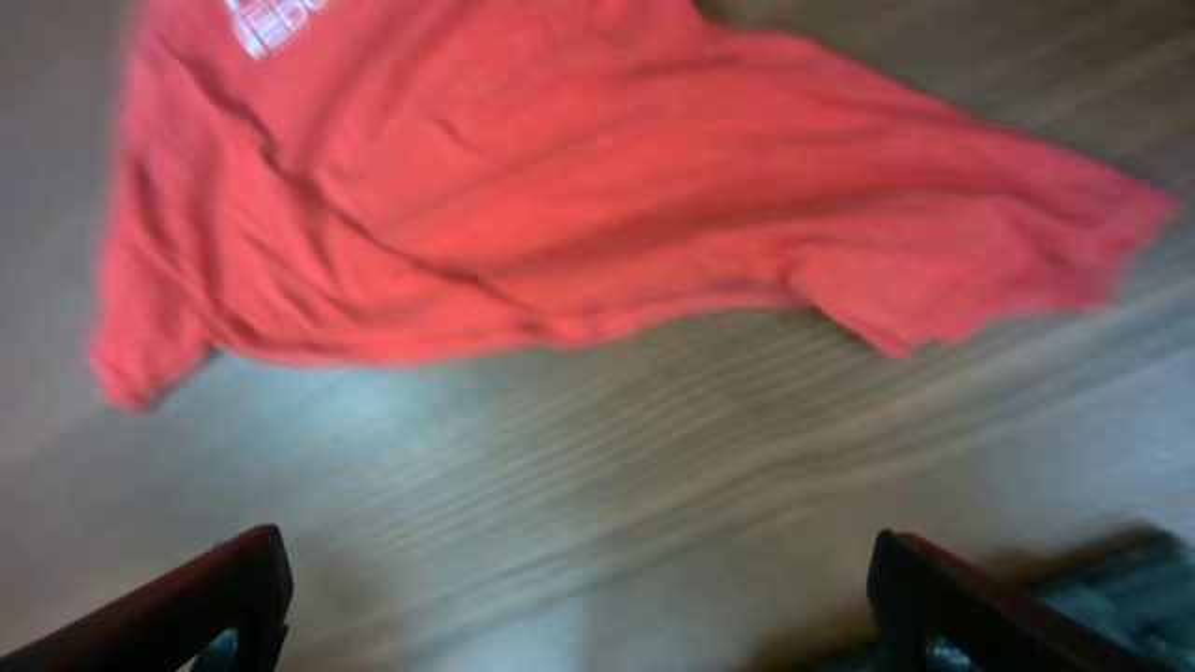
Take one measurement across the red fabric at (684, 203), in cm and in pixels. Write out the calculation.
Physical size: about 65.7 cm
Endpoints: (114, 203), (1171, 203)
Size in pixels = 1171 - 114 = 1057 px
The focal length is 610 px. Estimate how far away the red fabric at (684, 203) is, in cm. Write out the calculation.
Distance = focal length * physical size / size in pixels = 610 * 65.7 / 1057 = 37.9 cm
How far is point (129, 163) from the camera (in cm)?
43.5
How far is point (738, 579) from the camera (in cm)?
36.8
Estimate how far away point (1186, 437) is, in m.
0.315
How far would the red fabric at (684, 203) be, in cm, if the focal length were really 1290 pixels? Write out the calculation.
Distance = focal length * physical size / size in pixels = 1290 * 65.7 / 1057 = 80.2 cm
